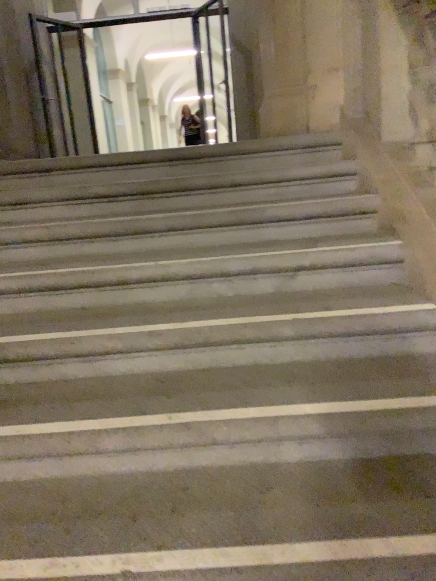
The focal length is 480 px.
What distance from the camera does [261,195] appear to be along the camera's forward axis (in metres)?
2.31

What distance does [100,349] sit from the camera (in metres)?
1.60

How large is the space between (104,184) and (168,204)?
42 cm

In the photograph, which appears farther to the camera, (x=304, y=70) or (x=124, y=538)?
(x=304, y=70)

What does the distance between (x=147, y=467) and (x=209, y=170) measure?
158cm

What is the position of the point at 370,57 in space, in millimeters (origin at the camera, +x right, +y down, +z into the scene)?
(673, -1000, 2113)

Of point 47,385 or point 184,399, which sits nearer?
point 184,399

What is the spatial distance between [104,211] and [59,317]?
2.22ft

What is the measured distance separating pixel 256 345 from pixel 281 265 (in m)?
0.39

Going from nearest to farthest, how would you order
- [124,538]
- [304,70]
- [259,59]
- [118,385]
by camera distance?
[124,538], [118,385], [304,70], [259,59]

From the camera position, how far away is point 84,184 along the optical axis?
2.48 metres

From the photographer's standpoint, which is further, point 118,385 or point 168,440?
point 118,385

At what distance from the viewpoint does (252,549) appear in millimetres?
1005

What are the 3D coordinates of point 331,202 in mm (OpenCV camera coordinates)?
(517, -371, 2170)

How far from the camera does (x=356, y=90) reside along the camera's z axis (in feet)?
8.07

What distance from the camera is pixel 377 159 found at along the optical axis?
6.84 ft

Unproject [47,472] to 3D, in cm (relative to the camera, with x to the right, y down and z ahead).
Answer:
(-46, 51, 131)

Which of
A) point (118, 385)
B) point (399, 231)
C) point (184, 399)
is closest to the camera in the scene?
point (184, 399)

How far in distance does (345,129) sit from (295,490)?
71.6 inches

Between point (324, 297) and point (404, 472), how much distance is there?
671mm

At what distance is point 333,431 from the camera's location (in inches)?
49.6

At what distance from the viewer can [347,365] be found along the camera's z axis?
150 centimetres

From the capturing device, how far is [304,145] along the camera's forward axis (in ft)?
8.56
